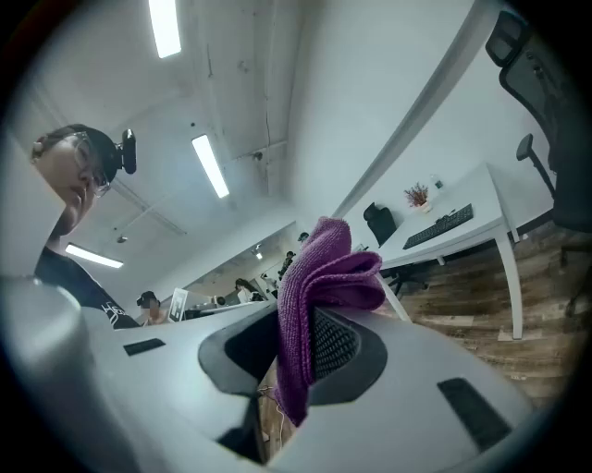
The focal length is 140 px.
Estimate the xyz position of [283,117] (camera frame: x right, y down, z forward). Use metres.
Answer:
(-0.205, -1.922, 1.958)

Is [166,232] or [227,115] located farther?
[166,232]

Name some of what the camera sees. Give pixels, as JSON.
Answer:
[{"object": "cloth", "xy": [319, 295]}, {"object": "keyboard", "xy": [437, 225]}]

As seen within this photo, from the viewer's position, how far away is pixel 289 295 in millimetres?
88

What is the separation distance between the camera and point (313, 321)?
9.2 cm

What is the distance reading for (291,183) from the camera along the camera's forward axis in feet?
10.535

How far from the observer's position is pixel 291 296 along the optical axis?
0.087 m

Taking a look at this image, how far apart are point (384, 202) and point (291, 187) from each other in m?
2.217

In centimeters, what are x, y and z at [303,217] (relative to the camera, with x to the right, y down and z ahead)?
(21.3, -39.5, 368.3)

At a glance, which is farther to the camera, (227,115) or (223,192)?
(223,192)

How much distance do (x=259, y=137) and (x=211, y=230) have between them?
8.284 ft

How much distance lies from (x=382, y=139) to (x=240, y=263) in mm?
4947

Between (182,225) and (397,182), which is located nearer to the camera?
(397,182)

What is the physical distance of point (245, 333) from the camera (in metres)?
0.062

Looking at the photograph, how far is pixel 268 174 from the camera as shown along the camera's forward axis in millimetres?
2983

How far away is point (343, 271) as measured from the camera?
99 mm

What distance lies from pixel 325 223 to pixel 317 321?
7.2cm

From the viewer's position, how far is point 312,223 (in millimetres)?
3452
